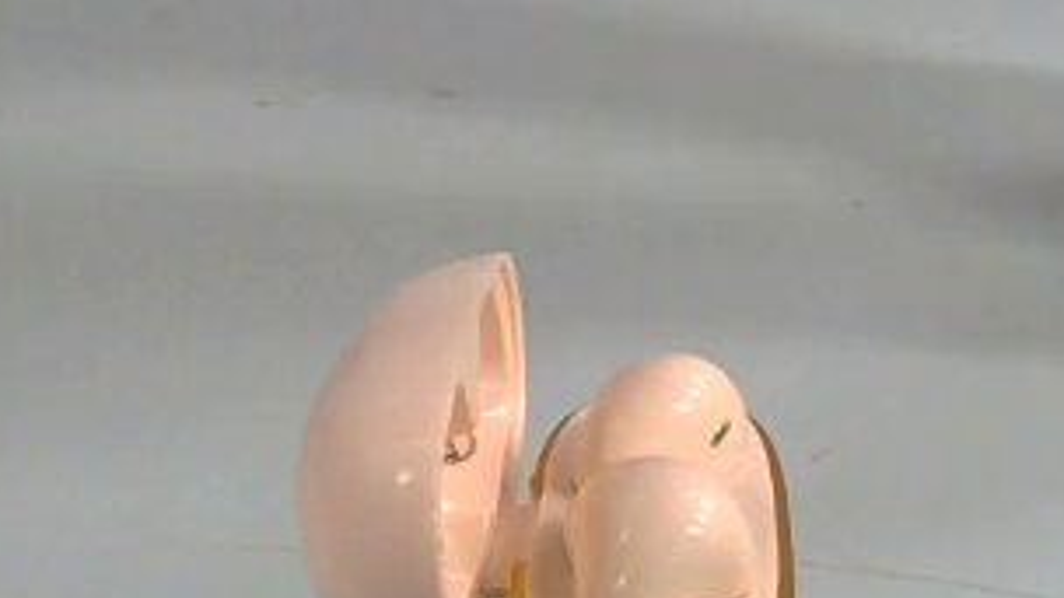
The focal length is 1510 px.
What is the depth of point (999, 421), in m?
0.438
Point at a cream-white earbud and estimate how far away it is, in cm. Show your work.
Pixel: (656, 533)
Edge pixels: (570, 568), (747, 524)
Size in pixels = √((747 − 570)² + (568 − 524)²) = 182 px
Real size ≈ 1.4 cm
Distance = focal length × real size / size in pixels = 1510 × 1.4 / 182 = 11.6 cm
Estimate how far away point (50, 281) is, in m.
0.490
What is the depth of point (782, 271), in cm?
48.2
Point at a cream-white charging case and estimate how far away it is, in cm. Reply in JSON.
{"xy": [428, 550], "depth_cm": 11.2}
